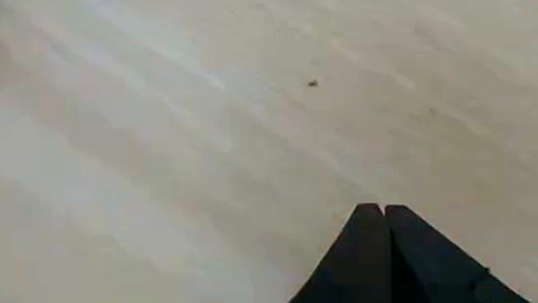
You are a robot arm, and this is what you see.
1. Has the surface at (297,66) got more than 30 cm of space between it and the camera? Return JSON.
{"answer": false}
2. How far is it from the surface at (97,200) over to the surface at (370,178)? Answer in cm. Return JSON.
{"answer_cm": 7.6}
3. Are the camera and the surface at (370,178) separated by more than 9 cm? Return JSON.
{"answer": true}
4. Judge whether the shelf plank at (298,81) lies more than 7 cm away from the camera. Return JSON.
{"answer": true}
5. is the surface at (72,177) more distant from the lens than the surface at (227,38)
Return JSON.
{"answer": true}
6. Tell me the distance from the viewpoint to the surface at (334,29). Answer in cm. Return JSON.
{"answer_cm": 12.7}
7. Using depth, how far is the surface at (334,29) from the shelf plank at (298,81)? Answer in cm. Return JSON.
{"answer_cm": 1.5}
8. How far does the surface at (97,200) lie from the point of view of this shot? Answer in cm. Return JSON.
{"answer_cm": 15.6}
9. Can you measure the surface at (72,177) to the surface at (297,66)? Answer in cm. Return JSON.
{"answer_cm": 7.1}
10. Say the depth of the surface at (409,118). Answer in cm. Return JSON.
{"answer_cm": 12.6}
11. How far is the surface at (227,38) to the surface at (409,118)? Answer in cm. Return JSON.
{"answer_cm": 4.9}
